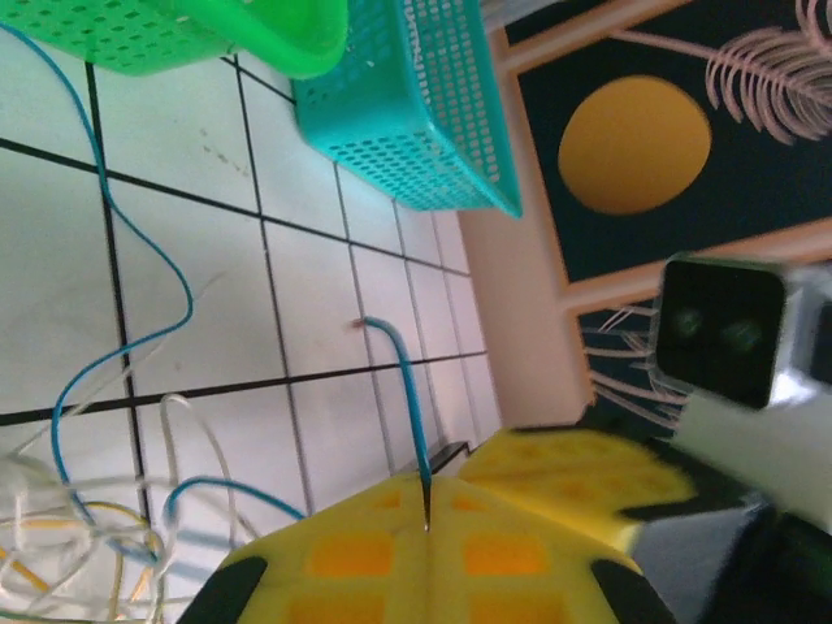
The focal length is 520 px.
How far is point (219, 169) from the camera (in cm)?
28.6
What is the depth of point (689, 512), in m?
0.113
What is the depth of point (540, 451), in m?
0.137
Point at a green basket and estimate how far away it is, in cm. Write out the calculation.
Pixel: (122, 35)
Endpoints: (39, 39), (345, 39)
Apparent size = 345 − 39 = 306 px
Physical size ≈ 12.2 cm
Distance from the camera = focal length × physical size / apparent size = 520 × 12.2 / 306 = 20.7 cm
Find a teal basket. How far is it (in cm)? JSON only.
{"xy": [408, 109], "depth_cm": 30.6}
